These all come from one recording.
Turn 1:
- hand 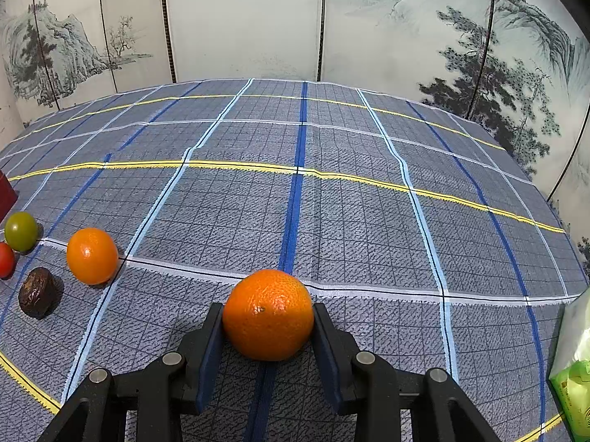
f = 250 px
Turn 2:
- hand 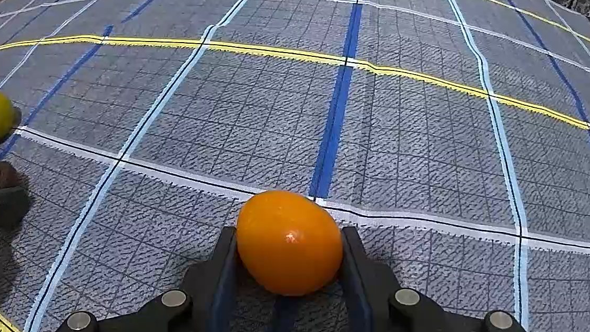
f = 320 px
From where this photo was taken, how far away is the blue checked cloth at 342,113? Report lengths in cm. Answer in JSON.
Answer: {"result_cm": 17.4}
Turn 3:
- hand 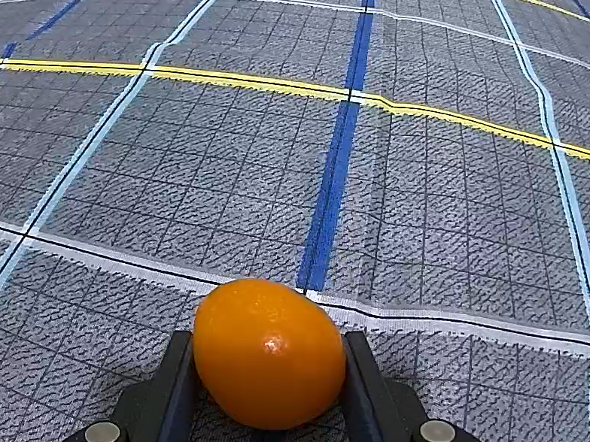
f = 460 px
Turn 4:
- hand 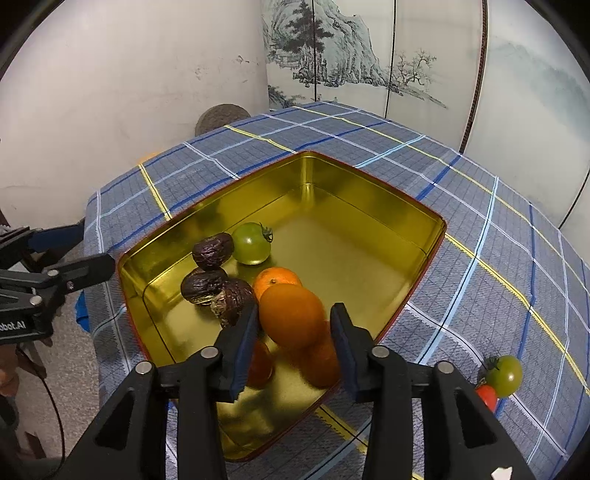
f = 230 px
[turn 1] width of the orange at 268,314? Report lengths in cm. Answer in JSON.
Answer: {"result_cm": 3.8}
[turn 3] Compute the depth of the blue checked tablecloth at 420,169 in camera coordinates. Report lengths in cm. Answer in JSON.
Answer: {"result_cm": 17.5}
